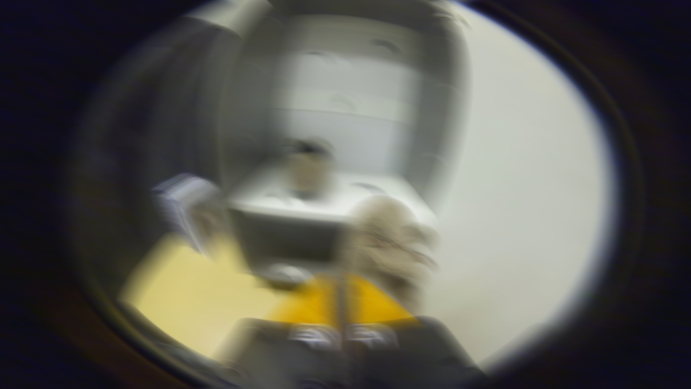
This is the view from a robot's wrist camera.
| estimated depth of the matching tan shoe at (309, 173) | 28.2 centimeters |
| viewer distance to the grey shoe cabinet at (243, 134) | 27.1 centimeters |
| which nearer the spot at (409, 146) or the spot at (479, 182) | The spot at (479, 182) |
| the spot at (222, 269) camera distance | 44.3 centimeters |
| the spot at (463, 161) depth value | 22.4 centimeters |
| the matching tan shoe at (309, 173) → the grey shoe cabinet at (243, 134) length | 14.6 centimeters |
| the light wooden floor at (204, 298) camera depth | 32.2 centimeters |
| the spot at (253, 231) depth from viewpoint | 36.0 centimeters |
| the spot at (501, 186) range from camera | 15.2 centimeters |
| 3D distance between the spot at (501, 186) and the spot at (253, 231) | 43.9 centimeters |
